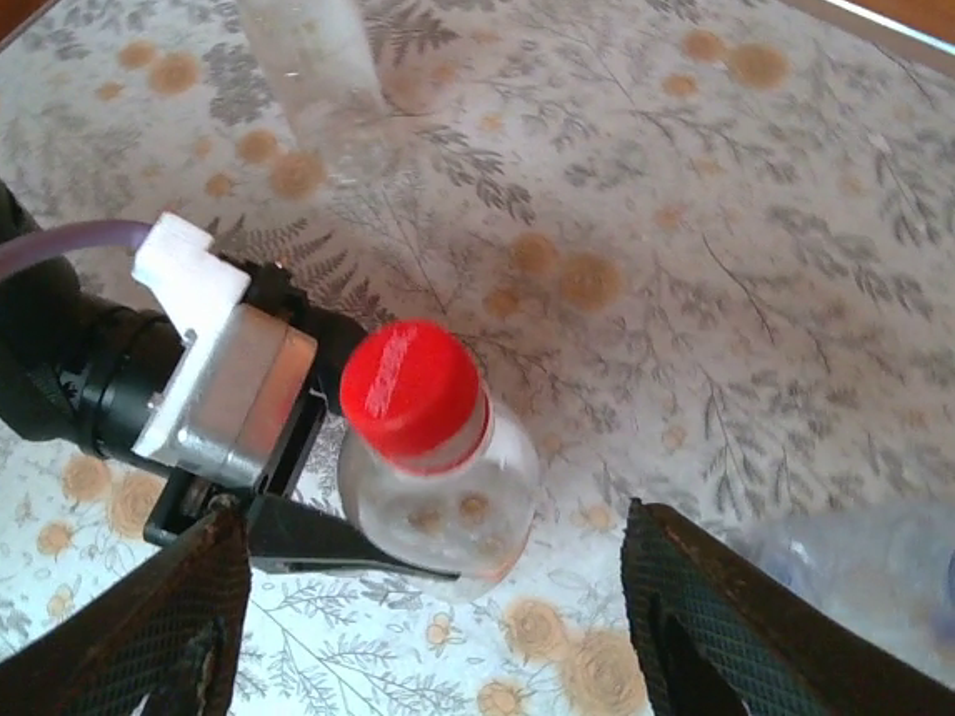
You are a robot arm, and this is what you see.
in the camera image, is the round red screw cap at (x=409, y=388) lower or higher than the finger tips In the camera image, the round red screw cap at (x=409, y=388) appears higher than the finger tips.
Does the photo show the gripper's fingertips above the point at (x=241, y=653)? Yes.
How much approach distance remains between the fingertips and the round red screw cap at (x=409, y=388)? Close to 55 millimetres.
